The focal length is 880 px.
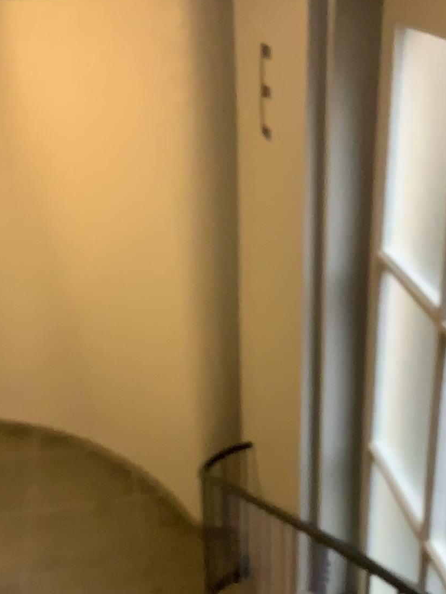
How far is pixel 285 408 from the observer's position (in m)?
4.28

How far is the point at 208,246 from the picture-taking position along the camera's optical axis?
16.1 ft

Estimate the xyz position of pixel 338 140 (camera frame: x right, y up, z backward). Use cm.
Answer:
(42, 57, -319)

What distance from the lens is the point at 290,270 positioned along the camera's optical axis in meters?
3.97

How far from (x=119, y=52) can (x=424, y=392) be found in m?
2.89

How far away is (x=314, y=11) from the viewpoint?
10.0 feet

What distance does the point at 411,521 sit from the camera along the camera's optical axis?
3.33m

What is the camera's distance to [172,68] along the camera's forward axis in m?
4.72

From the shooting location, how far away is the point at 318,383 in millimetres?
3590

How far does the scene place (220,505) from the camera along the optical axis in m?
4.81

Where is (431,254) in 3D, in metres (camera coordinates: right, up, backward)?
(0.67, 0.14, -2.79)

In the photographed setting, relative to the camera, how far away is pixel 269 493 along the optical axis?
4.57m

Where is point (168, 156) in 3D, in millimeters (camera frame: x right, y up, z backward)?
(-305, 784, -4968)
